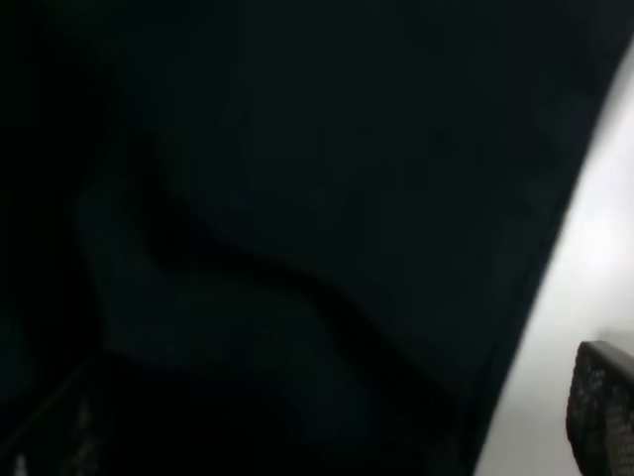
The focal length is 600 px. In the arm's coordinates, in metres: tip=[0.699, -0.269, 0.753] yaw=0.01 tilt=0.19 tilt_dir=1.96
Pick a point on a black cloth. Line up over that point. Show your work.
Black cloth: at (298, 198)
Where the gripper would land: (332, 350)
Offset right in the image ≈ -0.009 m
Offset up in the image ≈ 0.035 m
Image right, in the arm's axes = (cos(yaw), sin(yaw)) = (cos(0.01), sin(0.01)) = (1.000, 0.010)
Image up, in the arm's axes = (-sin(yaw), cos(yaw)) = (-0.010, 1.000)
Move = offset right × image right + offset up × image up = -0.009 × (1.000, 0.010) + 0.035 × (-0.010, 1.000) = (-0.009, 0.035) m
Goal = tip + move = (0.699, -0.269) + (-0.009, 0.035) = (0.690, -0.234) m
Distance to move = √((-0.009)² + 0.035²) = 0.036 m
Lined up before moving (within 0.02 m)? 0.036 ≥ 0.02, so no
